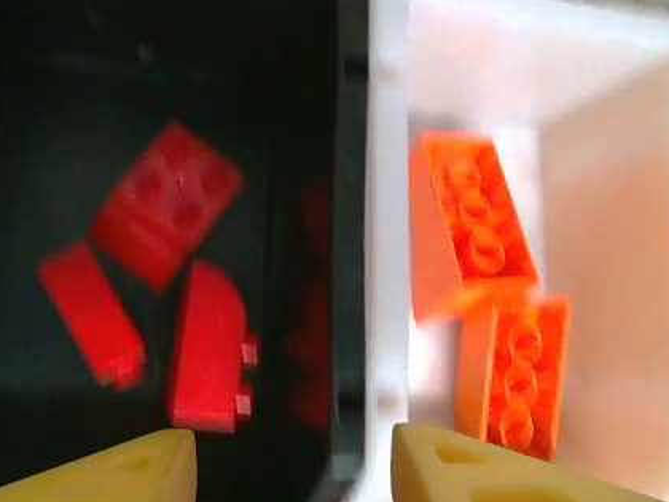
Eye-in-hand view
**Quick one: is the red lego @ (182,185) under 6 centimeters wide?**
yes

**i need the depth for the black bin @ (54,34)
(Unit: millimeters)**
Somewhere near 206 millimeters.

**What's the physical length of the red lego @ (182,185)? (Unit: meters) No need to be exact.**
My estimate is 0.05 meters.

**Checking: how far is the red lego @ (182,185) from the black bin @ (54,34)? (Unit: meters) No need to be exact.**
Around 0.07 meters.

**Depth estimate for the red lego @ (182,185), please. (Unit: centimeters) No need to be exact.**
Depth: 21 centimeters.

